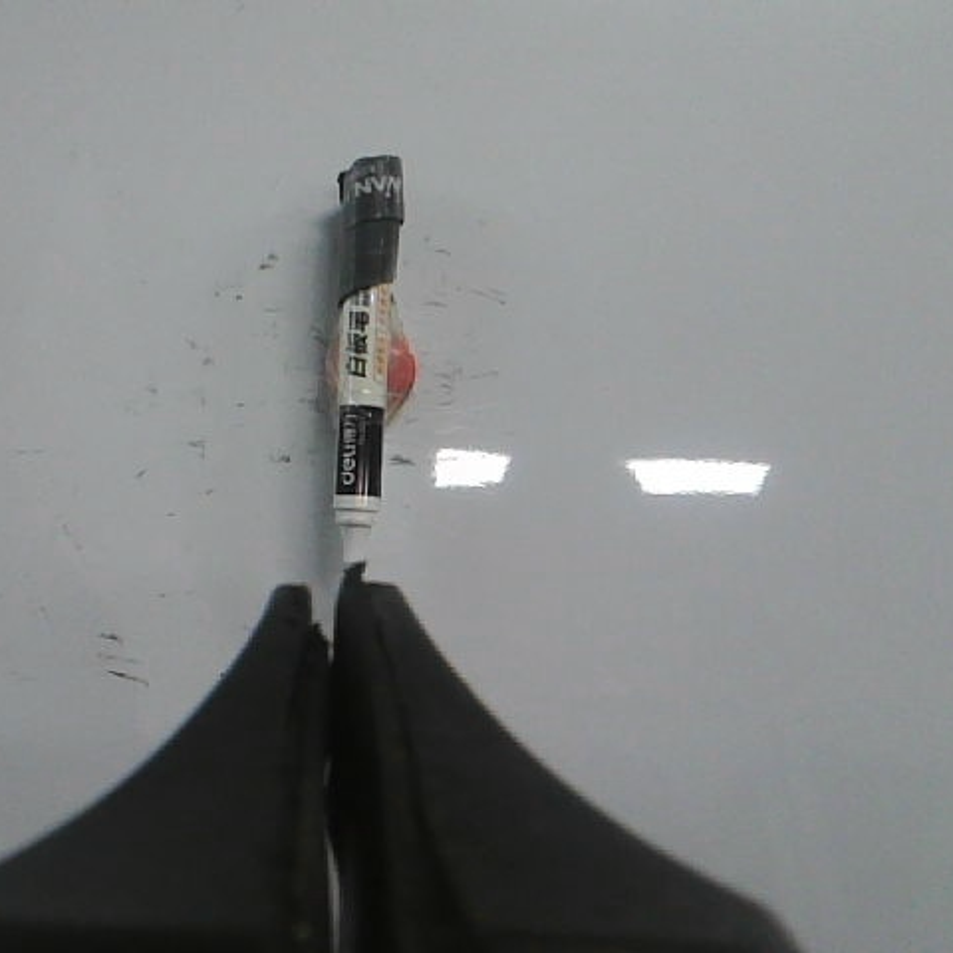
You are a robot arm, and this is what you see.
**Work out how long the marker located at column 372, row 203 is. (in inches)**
5.0in

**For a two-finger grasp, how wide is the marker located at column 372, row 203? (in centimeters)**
1.5cm

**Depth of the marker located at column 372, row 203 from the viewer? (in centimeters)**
30.2cm

